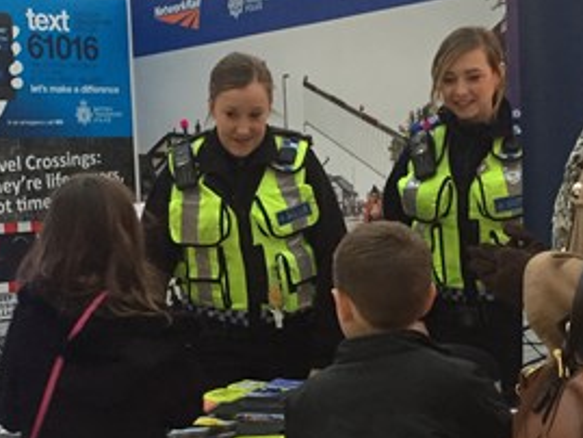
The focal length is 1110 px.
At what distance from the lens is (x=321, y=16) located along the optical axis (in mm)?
5009

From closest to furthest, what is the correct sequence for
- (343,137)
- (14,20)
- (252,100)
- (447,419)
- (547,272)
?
(547,272)
(447,419)
(252,100)
(343,137)
(14,20)

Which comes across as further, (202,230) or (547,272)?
(202,230)

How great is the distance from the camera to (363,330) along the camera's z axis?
5.93 feet

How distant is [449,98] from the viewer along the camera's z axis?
117 inches

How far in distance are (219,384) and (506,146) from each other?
0.98 meters

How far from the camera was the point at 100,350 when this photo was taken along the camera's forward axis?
1.93 m

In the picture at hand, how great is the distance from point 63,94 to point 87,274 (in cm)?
418

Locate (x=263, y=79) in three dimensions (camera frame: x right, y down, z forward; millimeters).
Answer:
(-71, -342, 2762)

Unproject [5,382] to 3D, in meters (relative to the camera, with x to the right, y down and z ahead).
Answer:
(-0.53, 0.30, 1.99)

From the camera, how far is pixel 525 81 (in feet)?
7.73

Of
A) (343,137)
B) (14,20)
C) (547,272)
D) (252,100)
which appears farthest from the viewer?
(14,20)

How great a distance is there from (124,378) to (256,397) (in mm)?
573

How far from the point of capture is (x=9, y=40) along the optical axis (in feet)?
18.9

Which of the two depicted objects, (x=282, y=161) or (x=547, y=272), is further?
(x=282, y=161)

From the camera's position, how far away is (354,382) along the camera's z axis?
1733mm

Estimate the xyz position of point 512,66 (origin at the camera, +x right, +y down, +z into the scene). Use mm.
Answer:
(761, -524, 3951)

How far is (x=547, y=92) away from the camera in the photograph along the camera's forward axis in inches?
91.8

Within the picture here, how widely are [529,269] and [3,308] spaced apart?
15.4 feet

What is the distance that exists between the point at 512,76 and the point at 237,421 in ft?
6.73

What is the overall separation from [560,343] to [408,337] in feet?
1.21

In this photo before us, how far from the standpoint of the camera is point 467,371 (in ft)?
5.69

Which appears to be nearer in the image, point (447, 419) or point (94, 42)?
point (447, 419)
